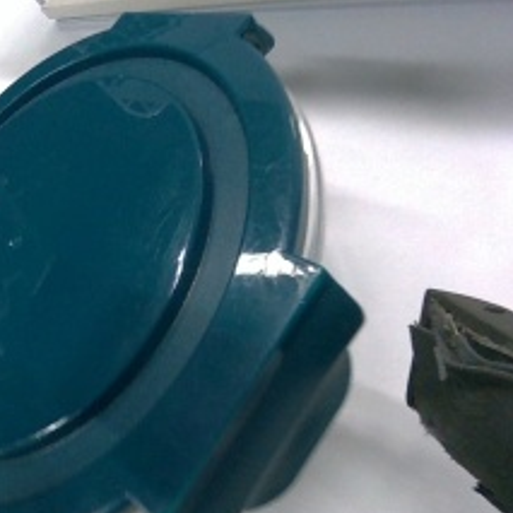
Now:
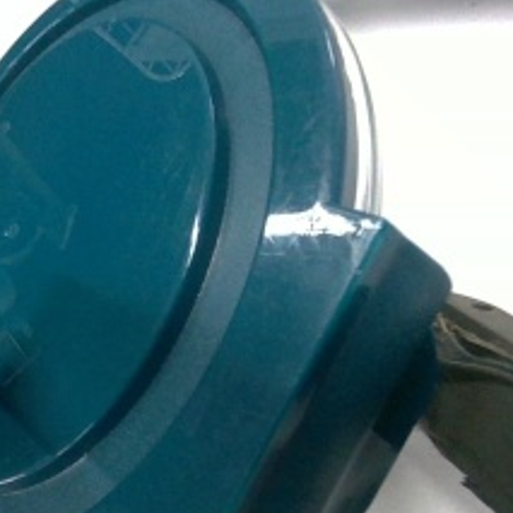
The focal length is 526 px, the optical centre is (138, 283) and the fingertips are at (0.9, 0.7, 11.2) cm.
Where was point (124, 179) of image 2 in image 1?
[121, 212]
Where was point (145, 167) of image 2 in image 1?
[141, 205]
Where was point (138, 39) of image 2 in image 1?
[138, 97]
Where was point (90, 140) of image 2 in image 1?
[93, 175]
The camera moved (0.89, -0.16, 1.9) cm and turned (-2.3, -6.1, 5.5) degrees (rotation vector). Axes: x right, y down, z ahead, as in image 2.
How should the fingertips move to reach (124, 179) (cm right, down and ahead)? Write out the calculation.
Same point in image 1: (121, 212)
Lens distortion: small
With the camera's turn undone = (121, 212) rotated by (2.3, 6.1, -5.5) degrees = (169, 190)
Shift in x = 169 - 124 = 45 px
Pixels from centre = 169 - 138 = 31 px
Depth = (focal length * move right - pixels from centre * move ahead) / shift = (526 * 0.89 - 31 * 1.9) / 45 = (468.14 - 58.9) / 45 = 409.24 / 45 = 9.1 cm
Right of the camera = (x - centre x) * depth / focal length = (124 - 138) * 9.1 / 526 = -0.2 cm
Down from the camera = (y - centre y) * depth / focal length = (179 - 283) * 9.1 / 526 = -1.8 cm
From the fingertips = (right, down, depth) - fingertips = (-0.2, -1.8, 9.1) - (0.9, 0.7, 11.2) = (-1.1, -2.5, -2.1) cm
Would closing now pinch that exact spot? no
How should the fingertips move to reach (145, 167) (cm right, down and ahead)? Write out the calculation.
Same point in image 1: (141, 205)
Lens distortion: small
With the camera's turn undone = (141, 205) rotated by (2.3, 6.1, -5.5) degrees = (189, 180)
Shift in x = 189 - 145 = 44 px
Pixels from centre = 189 - 138 = 51 px
Depth = (focal length * move right - pixels from centre * move ahead) / shift = (526 * 0.89 - 51 * 1.9) / 44 = (468.14 - 96.9) / 44 = 371.24 / 44 = 8.4 cm
Right of the camera = (x - centre x) * depth / focal length = (145 - 138) * 8.4 / 526 = 0.1 cm
Down from the camera = (y - centre y) * depth / focal length = (167 - 283) * 8.4 / 526 = -1.9 cm
From the fingertips = (right, down, depth) - fingertips = (0.1, -1.9, 8.4) - (0.9, 0.7, 11.2) = (-0.8, -2.6, -2.8) cm
Would closing now pinch that exact spot? no
